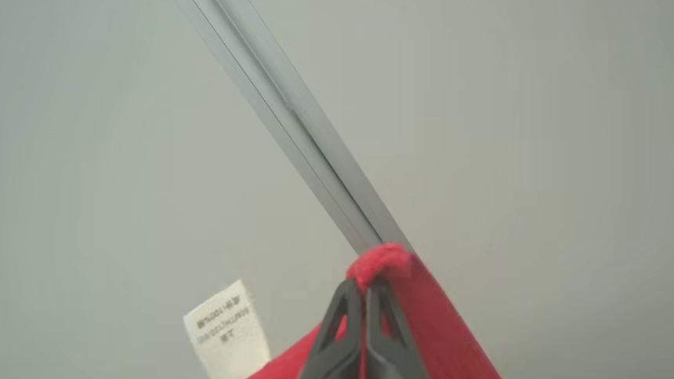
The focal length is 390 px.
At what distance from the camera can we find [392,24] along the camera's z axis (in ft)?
1.444

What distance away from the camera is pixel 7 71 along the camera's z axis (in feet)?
2.002

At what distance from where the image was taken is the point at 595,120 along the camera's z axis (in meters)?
0.399

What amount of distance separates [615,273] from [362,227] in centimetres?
30.9

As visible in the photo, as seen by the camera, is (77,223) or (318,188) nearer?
(318,188)

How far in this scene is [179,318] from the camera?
2.122 ft

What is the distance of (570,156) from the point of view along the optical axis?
41.3cm

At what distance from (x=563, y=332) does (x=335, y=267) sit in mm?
313

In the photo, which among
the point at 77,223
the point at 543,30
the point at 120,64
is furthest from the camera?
the point at 77,223

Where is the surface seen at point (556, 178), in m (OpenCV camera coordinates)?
(0.242, -0.013, 0.423)

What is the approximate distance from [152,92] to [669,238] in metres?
0.653

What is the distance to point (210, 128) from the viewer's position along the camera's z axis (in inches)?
21.08

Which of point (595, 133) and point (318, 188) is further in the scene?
point (318, 188)

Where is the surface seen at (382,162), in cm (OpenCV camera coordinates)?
(5.5, -3.3, 48.0)

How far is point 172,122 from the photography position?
1.803ft

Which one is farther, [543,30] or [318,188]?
[318,188]

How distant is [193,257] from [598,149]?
55.8 centimetres

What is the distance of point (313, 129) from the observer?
498mm

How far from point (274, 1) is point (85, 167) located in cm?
38.6

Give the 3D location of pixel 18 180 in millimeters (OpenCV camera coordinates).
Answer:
(-526, -15, 663)

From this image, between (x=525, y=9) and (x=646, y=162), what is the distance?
202mm

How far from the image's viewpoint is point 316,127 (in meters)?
0.496

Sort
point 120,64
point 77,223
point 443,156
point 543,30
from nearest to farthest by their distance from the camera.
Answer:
point 543,30 < point 443,156 < point 120,64 < point 77,223
